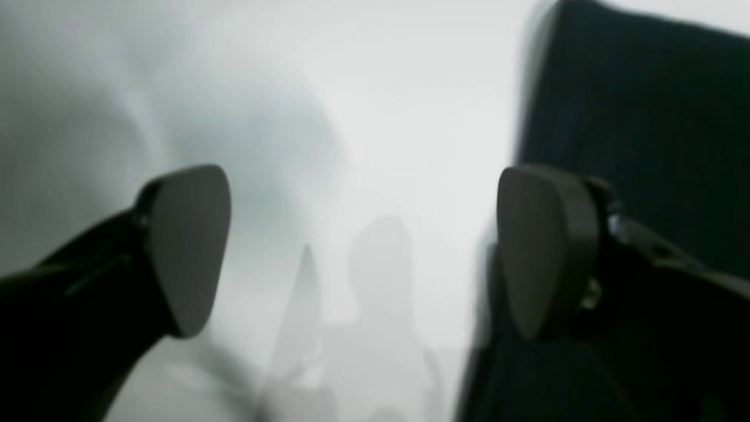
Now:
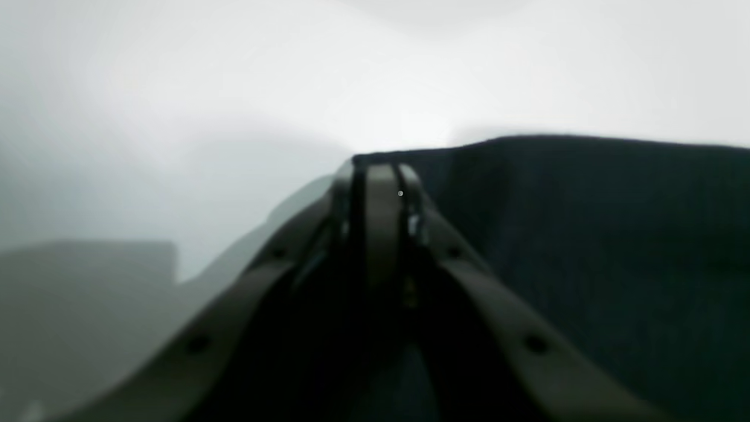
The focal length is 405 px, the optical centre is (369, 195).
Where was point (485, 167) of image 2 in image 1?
[726, 65]
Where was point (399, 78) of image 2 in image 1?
[674, 3]
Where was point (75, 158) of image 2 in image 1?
[472, 11]
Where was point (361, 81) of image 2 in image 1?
[650, 0]
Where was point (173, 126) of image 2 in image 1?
[531, 4]
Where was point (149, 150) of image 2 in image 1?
[514, 14]
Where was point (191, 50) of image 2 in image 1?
out of view
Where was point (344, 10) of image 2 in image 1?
out of view
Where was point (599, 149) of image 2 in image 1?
out of view
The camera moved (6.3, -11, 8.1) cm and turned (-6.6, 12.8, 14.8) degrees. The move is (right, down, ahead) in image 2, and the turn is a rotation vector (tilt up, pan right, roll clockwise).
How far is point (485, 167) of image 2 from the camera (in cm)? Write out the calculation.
In image 1: (726, 65)
Lens distortion: small
With the camera's turn undone = (726, 65) rotated by (6.6, -12.8, -14.8) degrees = (560, -35)
Disparity in y = -35 - 167 = -202 px
Pixels from centre = -35 - 195 = -230 px
Depth = (focal length * move down - pixels from centre * move ahead) / disparity = (405 * (-11) - (-230) * 8.1) / (-202) = (-4455 - (-1863)) / (-202) = -2592 / (-202) = 12.8 cm
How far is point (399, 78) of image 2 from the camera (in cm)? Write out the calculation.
In image 1: (674, 3)
Lens distortion: small
With the camera's turn undone = (674, 3) rotated by (6.6, -12.8, -14.8) degrees = (508, -89)
Disparity in y = -89 - 78 = -167 px
Pixels from centre = -89 - 195 = -284 px
Depth = (focal length * move down - pixels from centre * move ahead) / disparity = (405 * (-11) - (-284) * 8.1) / (-167) = (-4455 - (-2300.4)) / (-167) = -2154.6 / (-167) = 12.9 cm
